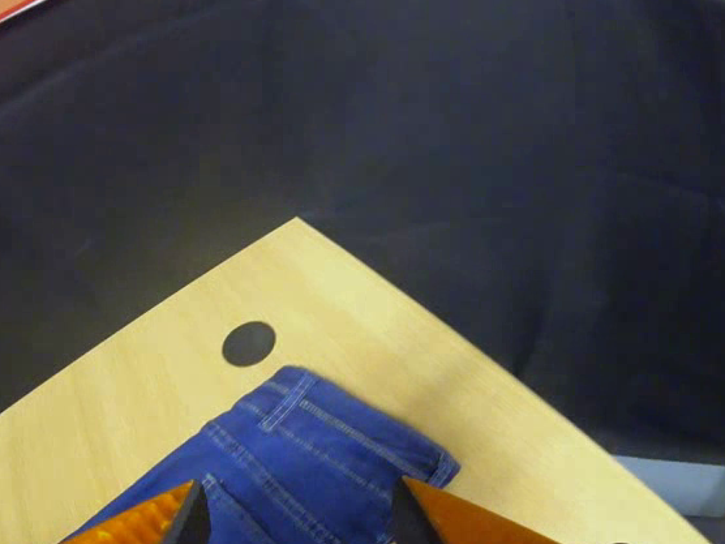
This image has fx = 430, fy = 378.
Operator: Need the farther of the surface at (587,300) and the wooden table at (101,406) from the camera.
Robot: surface at (587,300)
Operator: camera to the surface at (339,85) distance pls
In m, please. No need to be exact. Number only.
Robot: 0.40
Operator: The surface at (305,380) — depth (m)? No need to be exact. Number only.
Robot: 0.33
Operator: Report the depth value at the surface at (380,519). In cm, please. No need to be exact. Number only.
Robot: 23
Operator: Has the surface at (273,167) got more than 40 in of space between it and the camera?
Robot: No.
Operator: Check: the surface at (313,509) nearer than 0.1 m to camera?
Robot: No.
